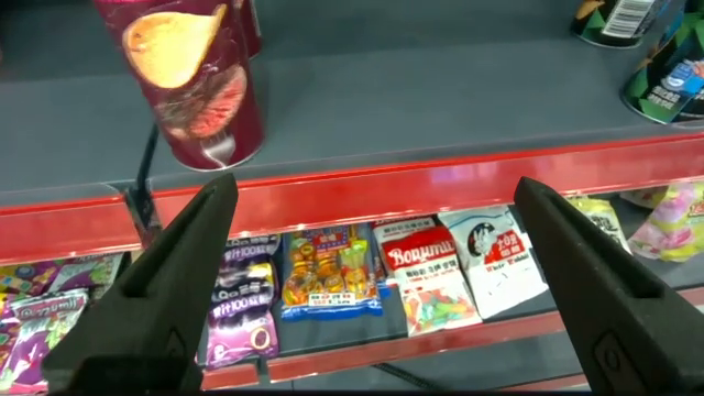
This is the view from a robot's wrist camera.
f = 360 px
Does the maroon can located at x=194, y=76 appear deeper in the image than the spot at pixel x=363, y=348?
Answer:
no
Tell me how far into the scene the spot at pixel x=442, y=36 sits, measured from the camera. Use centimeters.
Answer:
about 35.6 cm
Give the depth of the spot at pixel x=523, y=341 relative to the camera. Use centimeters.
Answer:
about 96.0 cm
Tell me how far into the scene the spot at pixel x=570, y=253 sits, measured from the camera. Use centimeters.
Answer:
about 9.5 cm
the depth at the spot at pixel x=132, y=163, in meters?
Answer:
about 0.246 m
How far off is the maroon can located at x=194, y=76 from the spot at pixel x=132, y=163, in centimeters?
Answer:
about 9.7 cm
